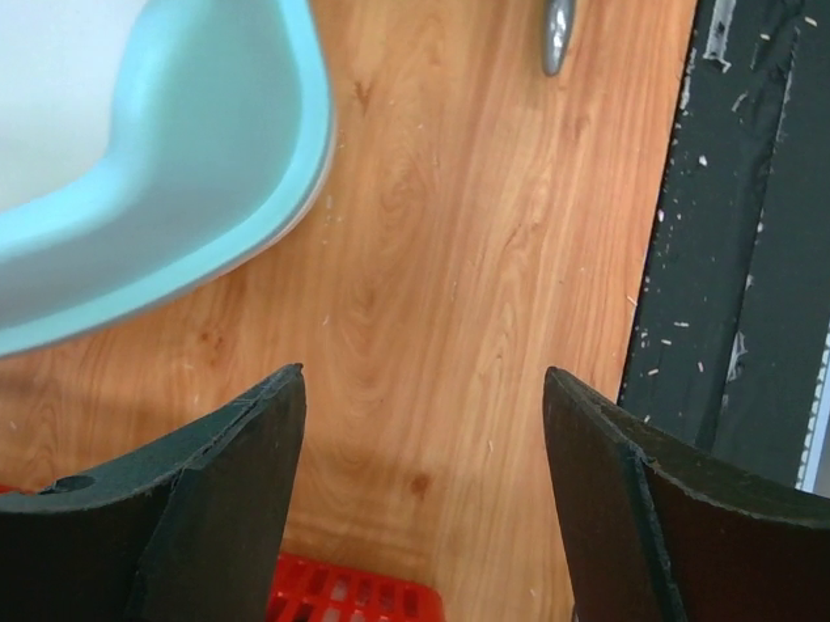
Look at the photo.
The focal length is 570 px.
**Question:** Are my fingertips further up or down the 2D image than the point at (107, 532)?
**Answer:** In the 2D image, the fingertips appear further up.

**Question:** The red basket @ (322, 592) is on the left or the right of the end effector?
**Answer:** left

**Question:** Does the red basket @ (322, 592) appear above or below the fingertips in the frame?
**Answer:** In the frame, the red basket @ (322, 592) is below the fingertips.

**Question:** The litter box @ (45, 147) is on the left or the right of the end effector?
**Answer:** left

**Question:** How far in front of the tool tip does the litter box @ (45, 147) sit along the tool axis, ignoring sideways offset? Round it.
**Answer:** Looks like 25 centimetres.

